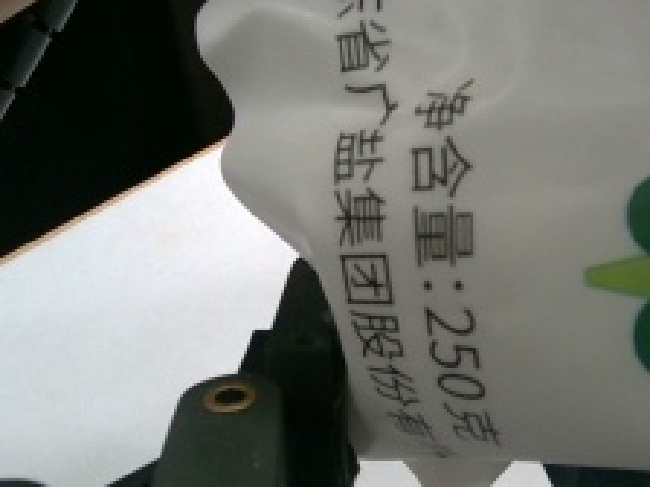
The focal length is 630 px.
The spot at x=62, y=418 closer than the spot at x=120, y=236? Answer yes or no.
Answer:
Yes.
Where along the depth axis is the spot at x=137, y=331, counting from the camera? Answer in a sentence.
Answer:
In camera coordinates, the spot at x=137, y=331 has a depth of 331 mm.
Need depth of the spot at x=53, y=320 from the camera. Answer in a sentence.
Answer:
The camera is separated from the spot at x=53, y=320 by 356 mm.
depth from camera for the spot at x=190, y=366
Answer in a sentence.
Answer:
The spot at x=190, y=366 sits 298 mm from the camera.
